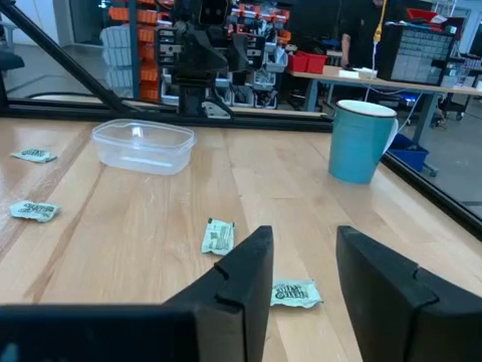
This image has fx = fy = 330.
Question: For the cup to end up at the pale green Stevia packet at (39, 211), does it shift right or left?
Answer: left

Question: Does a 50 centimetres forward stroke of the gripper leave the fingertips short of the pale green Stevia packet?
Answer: no

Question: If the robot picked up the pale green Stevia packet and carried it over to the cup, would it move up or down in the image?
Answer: up

